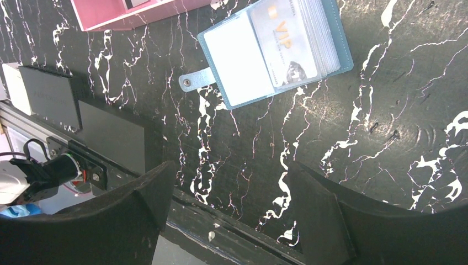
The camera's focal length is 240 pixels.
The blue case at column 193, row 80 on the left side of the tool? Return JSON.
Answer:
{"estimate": true}
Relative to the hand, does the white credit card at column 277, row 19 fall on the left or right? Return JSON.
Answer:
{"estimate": "right"}
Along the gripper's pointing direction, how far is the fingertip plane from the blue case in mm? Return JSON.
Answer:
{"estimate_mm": 172}
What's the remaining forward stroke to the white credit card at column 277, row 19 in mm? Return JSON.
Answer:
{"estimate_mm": 164}
